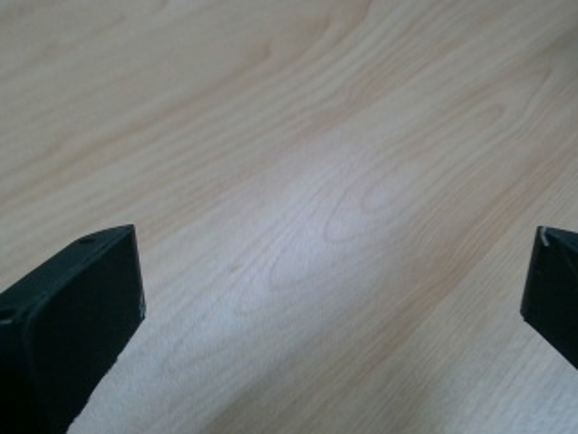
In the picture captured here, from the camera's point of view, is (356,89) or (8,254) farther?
(356,89)

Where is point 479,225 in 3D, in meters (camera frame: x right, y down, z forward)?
(0.078, 0.003, 0.160)

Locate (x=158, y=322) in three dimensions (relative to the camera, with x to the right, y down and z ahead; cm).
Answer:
(-4.6, 3.7, 13.8)

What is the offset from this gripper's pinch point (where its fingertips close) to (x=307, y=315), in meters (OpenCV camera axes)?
(-0.004, 0.028, 0.026)

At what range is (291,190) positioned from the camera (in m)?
0.172

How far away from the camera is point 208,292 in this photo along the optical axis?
0.145m

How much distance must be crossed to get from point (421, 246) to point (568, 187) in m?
0.077

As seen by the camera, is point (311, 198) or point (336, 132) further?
point (336, 132)

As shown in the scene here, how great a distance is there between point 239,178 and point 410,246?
8.0 cm

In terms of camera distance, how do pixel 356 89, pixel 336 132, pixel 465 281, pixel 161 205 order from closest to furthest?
pixel 465 281 → pixel 161 205 → pixel 336 132 → pixel 356 89

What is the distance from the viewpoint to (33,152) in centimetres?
18.9

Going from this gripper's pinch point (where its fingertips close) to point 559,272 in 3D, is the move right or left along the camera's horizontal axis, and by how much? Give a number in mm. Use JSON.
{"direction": "right", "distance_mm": 42}

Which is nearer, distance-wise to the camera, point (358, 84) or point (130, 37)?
point (358, 84)

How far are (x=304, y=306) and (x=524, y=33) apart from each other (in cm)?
23.2

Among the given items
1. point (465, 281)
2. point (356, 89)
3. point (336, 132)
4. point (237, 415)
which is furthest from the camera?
point (356, 89)

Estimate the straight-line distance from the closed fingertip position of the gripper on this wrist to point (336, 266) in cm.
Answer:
4.0

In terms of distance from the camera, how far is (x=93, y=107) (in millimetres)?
208

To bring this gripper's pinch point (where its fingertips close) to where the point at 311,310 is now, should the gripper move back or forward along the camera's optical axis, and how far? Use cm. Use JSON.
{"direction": "forward", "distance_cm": 2.7}

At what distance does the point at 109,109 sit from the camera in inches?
8.17

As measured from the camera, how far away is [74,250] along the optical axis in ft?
0.244

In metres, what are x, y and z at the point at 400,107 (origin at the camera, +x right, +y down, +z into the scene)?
(0.058, -0.057, 0.203)

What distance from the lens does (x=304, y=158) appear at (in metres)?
0.183

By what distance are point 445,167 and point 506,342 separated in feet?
0.264

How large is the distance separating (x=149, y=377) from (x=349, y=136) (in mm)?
135

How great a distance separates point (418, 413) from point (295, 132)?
0.131 m

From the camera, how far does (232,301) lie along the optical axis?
0.143m

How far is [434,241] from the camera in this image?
15.6 cm
